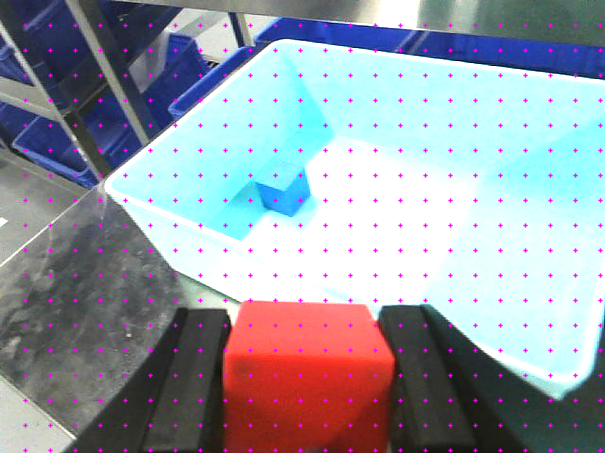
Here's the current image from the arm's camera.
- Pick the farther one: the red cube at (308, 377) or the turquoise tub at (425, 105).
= turquoise tub
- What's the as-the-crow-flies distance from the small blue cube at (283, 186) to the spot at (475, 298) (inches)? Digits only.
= 7.0
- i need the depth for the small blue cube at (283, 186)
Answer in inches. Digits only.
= 15.9
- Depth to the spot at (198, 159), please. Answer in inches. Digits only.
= 16.2
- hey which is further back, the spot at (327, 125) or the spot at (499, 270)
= spot at (327, 125)
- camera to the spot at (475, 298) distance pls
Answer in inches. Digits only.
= 13.2
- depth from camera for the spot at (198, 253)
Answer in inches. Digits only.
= 13.0
